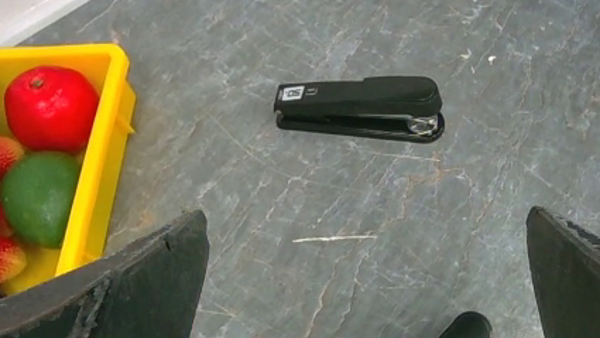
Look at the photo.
the black stapler at (384, 108) left-right relation to gripper = Right
the black stapler at (384, 108) distance from lens = 46.4 centimeters
the small white sticker at (294, 94) from gripper fingertips = 35.0 centimeters
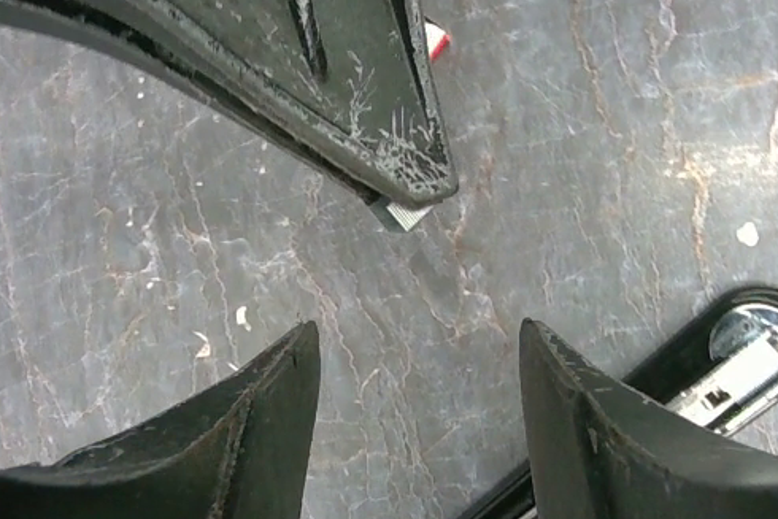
the small white crumb at (747, 234) left-right relation to gripper = Right
the small white crumb at (747, 234) distance from lens = 21.3 centimeters
